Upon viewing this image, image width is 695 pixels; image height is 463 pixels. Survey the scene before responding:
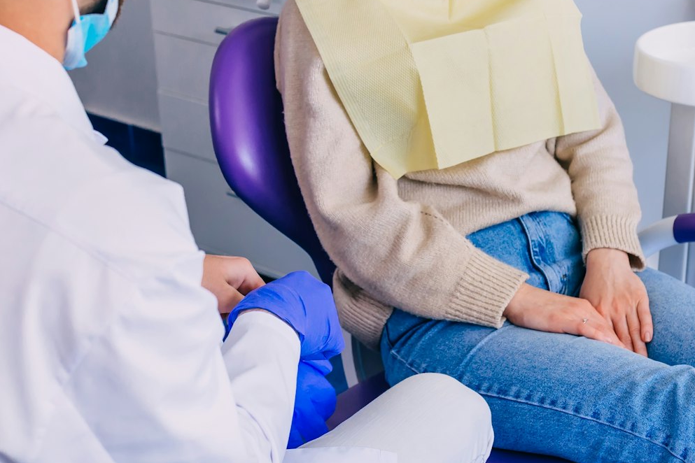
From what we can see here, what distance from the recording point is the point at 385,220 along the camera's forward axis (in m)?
1.45

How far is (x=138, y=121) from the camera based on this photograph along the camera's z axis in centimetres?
328

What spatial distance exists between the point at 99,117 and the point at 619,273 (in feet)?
7.25

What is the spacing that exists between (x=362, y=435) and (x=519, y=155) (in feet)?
1.92

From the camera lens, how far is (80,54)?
997 mm

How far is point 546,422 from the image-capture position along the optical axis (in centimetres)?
131

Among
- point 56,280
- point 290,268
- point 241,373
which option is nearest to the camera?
point 56,280

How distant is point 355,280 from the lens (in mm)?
1476

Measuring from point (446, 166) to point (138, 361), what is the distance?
2.53 ft

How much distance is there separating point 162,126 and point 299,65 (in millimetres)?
1156

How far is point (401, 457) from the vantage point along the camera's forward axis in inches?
44.8

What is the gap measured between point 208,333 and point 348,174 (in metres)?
0.62

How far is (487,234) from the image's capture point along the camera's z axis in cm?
153

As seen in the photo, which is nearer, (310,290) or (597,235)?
(310,290)

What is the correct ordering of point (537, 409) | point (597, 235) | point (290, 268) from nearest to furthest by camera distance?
1. point (537, 409)
2. point (597, 235)
3. point (290, 268)

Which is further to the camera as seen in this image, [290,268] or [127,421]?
[290,268]

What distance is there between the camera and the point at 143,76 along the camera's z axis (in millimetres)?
3203

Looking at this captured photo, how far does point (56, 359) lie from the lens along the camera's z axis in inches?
31.0

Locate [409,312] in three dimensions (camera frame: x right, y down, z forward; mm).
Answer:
(80, 103, 1473)

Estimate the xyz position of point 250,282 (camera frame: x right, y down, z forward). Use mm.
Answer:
(-108, 56, 1284)

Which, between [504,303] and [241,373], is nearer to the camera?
[241,373]

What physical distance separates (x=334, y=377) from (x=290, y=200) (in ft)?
2.82

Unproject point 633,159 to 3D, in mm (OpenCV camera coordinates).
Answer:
(579, -146, 2309)
